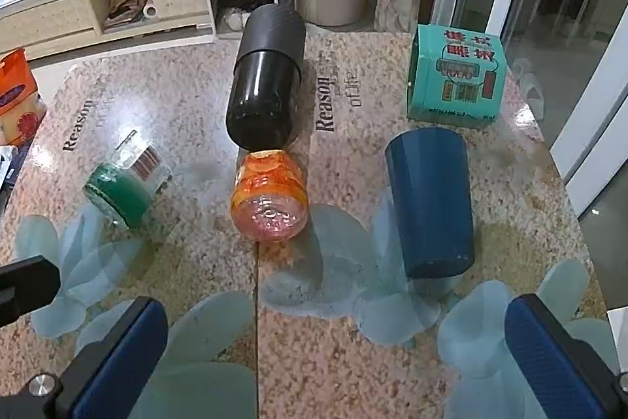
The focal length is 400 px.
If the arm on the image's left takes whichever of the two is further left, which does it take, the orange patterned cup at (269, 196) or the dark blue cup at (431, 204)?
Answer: the orange patterned cup
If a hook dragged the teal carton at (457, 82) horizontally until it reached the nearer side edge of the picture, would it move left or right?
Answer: right
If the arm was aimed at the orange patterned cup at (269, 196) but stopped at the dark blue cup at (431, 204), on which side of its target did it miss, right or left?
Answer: right
